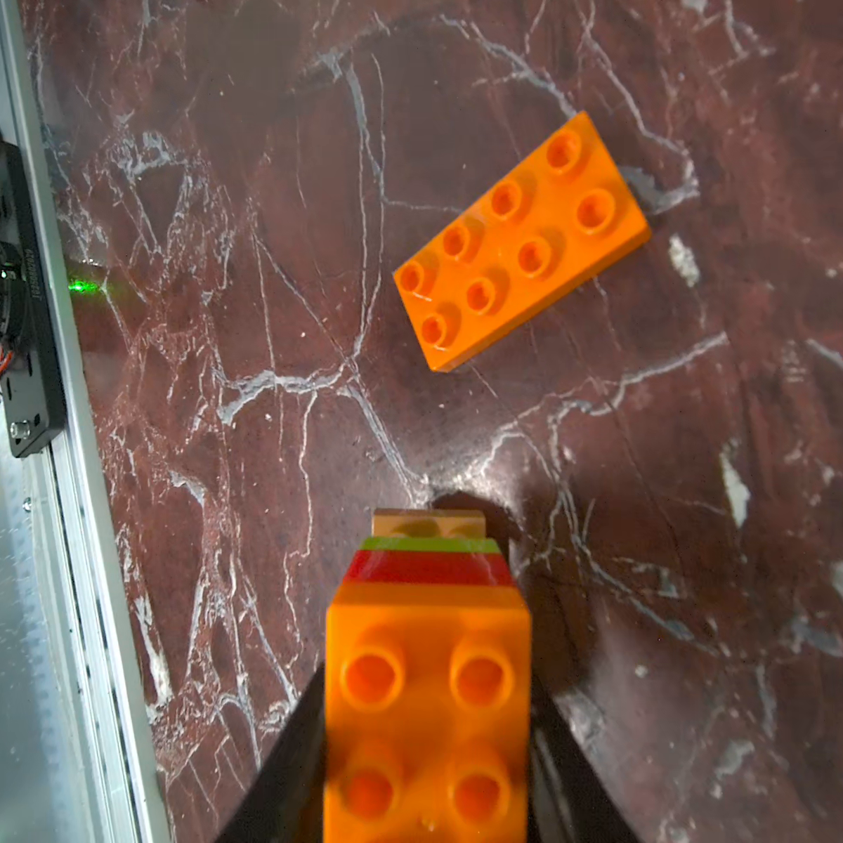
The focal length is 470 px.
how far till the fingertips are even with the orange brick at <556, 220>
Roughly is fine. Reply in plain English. Measured along the approach axis, the fingertips are short of the orange brick at <556, 220> by 6 centimetres.
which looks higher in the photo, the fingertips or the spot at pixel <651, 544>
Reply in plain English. The spot at pixel <651, 544> is higher in the photo.
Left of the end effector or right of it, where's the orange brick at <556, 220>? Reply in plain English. The lateral correction needed for the orange brick at <556, 220> is to the right.
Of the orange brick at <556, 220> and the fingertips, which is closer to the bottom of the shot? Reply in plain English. The fingertips are closer to the bottom edge than the orange brick at <556, 220>.
